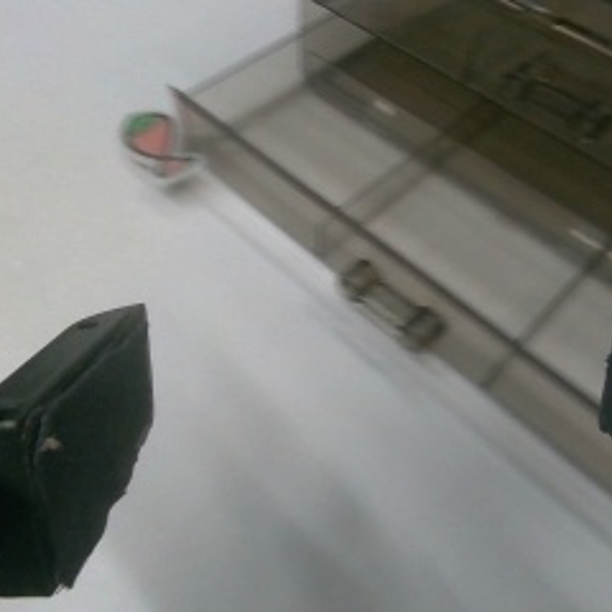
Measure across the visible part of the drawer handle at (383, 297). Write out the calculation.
True size ≈ 3.4 cm
Edge pixels: (350, 269), (433, 340)
Size in the image = √((433 - 350)² + (340 - 269)²) = 109 px
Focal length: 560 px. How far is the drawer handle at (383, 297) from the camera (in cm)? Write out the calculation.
Depth = focal length · true size / size in the image = 560 · 3.4 / 109 = 17.5 cm
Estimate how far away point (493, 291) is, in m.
0.19
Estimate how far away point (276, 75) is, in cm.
25.8
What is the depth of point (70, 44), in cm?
26.7
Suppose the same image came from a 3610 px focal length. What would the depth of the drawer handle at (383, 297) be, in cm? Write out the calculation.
Depth = focal length · true size / size in the image = 3610 · 3.4 / 109 = 112.6 cm
